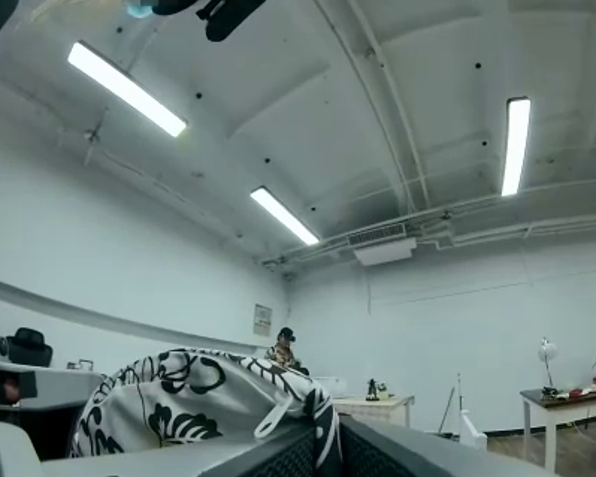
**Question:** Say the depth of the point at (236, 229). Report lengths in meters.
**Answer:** 3.52 m

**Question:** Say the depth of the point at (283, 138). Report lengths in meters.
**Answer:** 2.68 m

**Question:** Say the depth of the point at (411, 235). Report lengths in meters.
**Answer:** 3.16 m

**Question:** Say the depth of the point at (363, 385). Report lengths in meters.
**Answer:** 2.91 m

